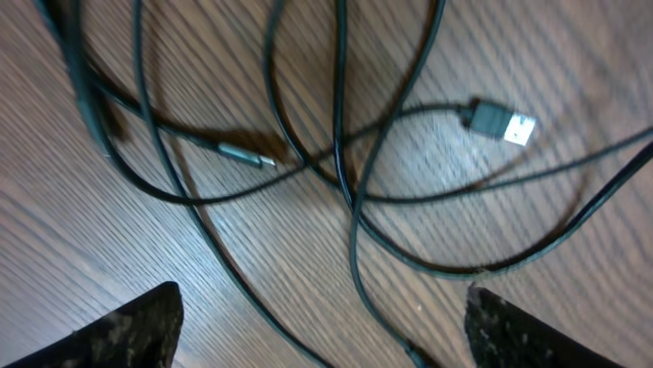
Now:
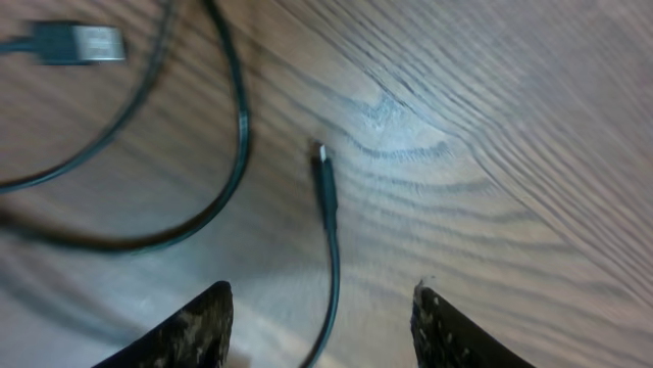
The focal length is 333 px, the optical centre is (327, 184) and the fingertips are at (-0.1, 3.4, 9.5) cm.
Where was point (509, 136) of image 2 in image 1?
out of view
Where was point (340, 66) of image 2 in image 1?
out of view
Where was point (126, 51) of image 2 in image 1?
[529, 138]
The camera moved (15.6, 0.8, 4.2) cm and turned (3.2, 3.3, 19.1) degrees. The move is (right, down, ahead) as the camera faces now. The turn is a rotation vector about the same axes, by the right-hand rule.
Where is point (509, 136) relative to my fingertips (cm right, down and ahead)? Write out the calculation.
In image 1: out of view, so can't triangulate
Depth by eye ≈ 15.9 cm
Right of the camera = (x - centre x) × depth / focal length = (509 - 327) × 15.9 / 333 = 8.7 cm
Down from the camera = (y - centre y) × depth / focal length = (136 - 184) × 15.9 / 333 = -2.3 cm
Offset = (right, down, depth) - fingertips = (8.7, -2.3, 15.9) - (-0.1, 3.4, 9.5) = (8.8, -5.7, 6.4) cm
Between the fingers? no
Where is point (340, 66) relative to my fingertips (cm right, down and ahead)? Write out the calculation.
In image 1: out of view, so can't triangulate
Depth by eye ≈ 14.2 cm
Right of the camera = (x - centre x) × depth / focal length = (340 - 327) × 14.2 / 333 = 0.6 cm
Down from the camera = (y - centre y) × depth / focal length = (66 - 184) × 14.2 / 333 = -5.0 cm
Offset = (right, down, depth) - fingertips = (0.6, -5.0, 14.2) - (-0.1, 3.4, 9.5) = (0.7, -8.4, 4.7) cm
Between the fingers? no
